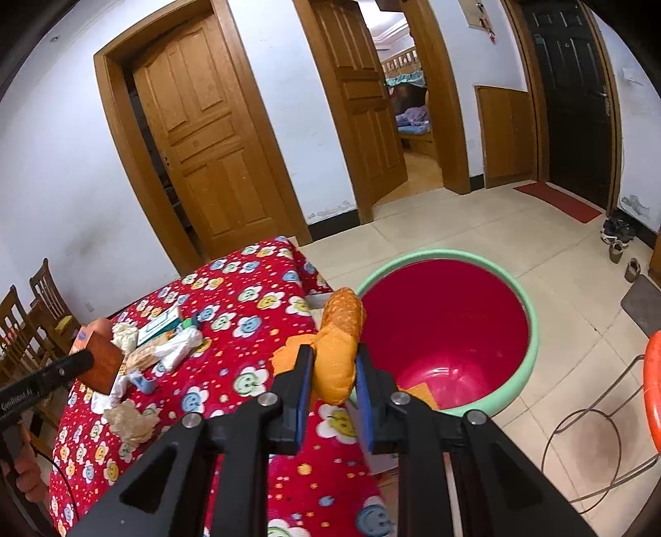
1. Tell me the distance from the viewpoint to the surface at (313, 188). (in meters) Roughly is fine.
Roughly 1.50 meters.
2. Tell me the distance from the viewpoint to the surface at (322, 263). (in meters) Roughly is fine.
Roughly 1.46 meters.
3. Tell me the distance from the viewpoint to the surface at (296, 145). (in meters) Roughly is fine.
Roughly 1.32 meters.
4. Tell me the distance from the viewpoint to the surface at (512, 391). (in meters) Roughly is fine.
Roughly 0.16 meters.
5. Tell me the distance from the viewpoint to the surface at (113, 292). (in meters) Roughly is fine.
Roughly 1.50 meters.
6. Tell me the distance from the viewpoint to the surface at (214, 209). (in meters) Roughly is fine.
Roughly 1.71 meters.
